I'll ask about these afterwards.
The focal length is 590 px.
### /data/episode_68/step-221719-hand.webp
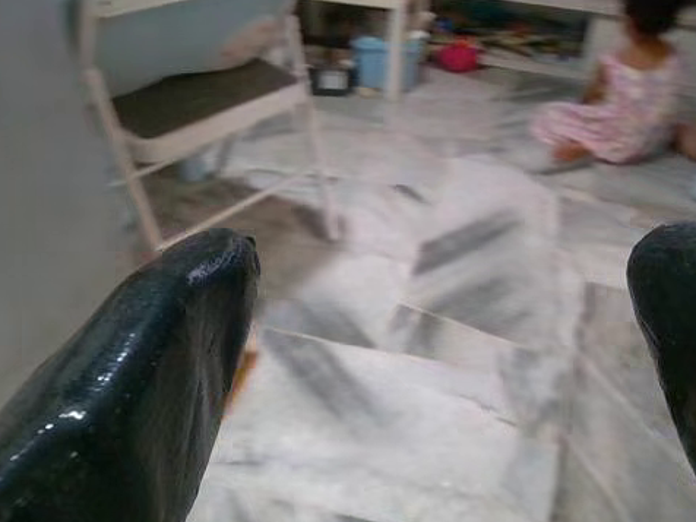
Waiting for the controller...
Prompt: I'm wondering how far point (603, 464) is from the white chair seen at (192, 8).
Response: around 38.6 in

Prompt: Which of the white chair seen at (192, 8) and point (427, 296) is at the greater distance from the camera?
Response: point (427, 296)

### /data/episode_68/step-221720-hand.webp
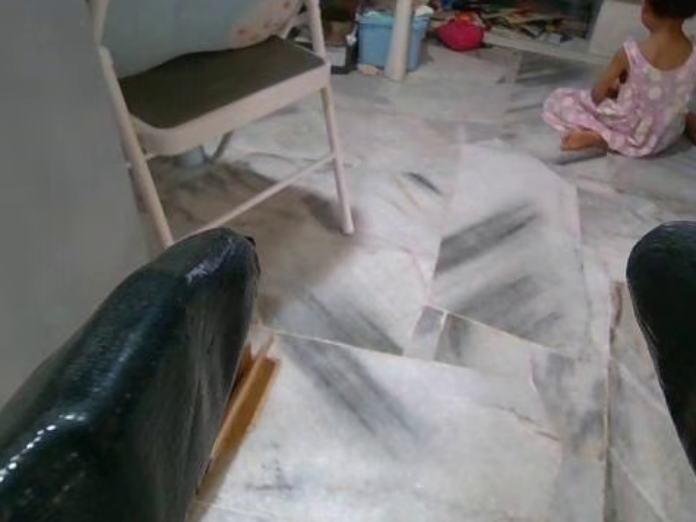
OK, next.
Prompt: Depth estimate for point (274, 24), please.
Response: around 40.1 in

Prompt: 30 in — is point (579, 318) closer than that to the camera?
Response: no

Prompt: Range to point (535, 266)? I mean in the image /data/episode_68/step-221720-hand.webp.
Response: around 48.2 in

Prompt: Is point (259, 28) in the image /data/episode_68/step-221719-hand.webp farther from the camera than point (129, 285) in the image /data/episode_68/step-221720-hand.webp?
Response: yes

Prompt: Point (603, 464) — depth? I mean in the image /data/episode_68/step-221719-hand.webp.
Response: around 36.8 in

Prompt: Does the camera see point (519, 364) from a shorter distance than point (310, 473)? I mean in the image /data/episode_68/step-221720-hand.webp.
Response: no

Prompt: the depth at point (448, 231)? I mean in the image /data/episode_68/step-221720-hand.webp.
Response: around 51.0 in

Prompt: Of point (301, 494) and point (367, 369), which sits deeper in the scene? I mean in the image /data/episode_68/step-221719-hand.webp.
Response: point (367, 369)

